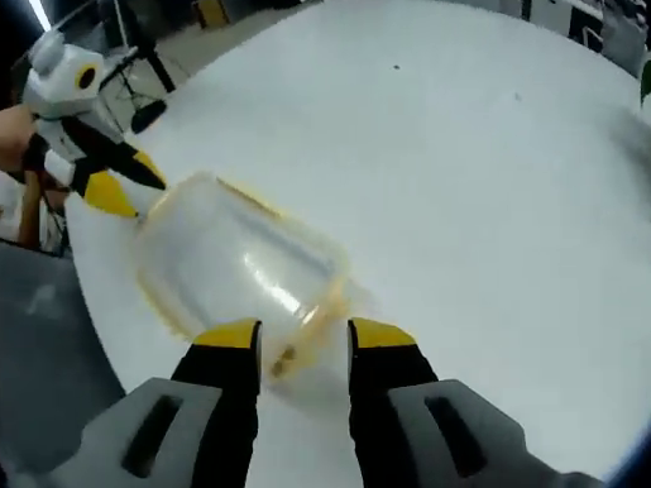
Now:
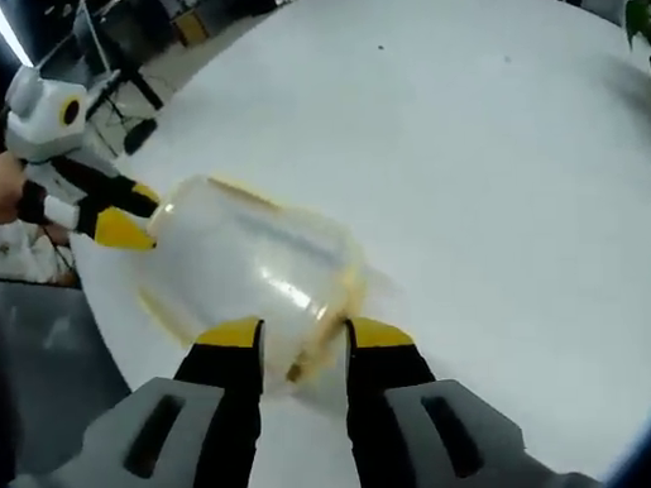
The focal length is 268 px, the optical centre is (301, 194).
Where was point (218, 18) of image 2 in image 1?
[239, 6]
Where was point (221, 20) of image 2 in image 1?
[243, 9]
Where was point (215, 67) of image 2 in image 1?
[232, 58]
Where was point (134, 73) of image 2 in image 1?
[150, 51]
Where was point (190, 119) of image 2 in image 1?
[200, 107]
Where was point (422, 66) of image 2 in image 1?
[435, 91]
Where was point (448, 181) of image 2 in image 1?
[441, 210]
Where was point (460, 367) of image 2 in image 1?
hidden
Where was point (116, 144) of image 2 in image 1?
[123, 121]
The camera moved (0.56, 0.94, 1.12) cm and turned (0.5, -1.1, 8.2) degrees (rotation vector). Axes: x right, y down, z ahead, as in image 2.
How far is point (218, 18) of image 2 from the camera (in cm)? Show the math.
In image 1: (239, 6)
Lens distortion: too large to triangulate
Estimated depth ≈ 384.7 cm
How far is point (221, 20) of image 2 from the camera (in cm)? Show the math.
In image 1: (243, 9)
Lens distortion: too large to triangulate
Estimated depth ≈ 391.4 cm
